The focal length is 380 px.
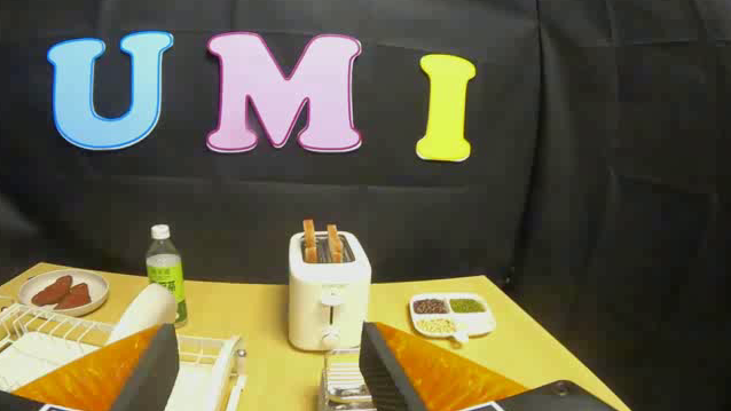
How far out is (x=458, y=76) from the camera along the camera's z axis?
0.878 metres

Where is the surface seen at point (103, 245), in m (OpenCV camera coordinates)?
(-0.617, 0.124, 0.738)

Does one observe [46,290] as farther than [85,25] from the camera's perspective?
No

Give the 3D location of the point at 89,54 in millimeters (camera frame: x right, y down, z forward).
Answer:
(-604, -395, 612)

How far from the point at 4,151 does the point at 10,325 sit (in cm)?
55.1

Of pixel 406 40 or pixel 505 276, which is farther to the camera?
pixel 505 276

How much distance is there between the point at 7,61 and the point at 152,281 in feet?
2.514

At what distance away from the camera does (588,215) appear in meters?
0.921

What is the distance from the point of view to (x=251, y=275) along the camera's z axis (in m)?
0.848

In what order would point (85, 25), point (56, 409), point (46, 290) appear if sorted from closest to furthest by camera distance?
point (56, 409) → point (46, 290) → point (85, 25)

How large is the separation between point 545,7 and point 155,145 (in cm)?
117.9

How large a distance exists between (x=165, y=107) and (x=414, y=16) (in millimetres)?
642

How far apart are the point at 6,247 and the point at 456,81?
1.305 metres

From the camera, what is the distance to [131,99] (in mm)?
671

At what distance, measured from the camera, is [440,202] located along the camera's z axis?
939mm

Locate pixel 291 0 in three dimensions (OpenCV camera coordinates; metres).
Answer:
(-0.142, -0.530, 0.718)

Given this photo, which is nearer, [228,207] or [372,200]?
[228,207]

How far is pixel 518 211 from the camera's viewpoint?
1.025 meters

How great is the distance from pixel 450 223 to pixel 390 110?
0.365 m

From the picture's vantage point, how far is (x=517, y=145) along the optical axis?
97.6 centimetres

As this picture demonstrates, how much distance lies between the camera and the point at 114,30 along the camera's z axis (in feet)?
2.023

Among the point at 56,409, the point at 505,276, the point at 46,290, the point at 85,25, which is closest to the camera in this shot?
the point at 56,409

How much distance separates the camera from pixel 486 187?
97.3 centimetres
